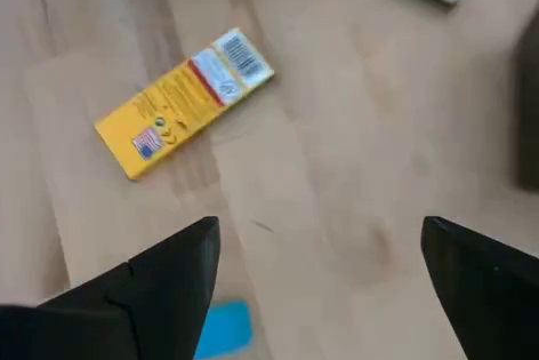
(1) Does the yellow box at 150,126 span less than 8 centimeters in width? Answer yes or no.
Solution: yes
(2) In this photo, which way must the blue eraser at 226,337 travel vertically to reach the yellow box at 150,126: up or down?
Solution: up
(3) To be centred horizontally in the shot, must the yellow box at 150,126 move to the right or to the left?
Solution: right
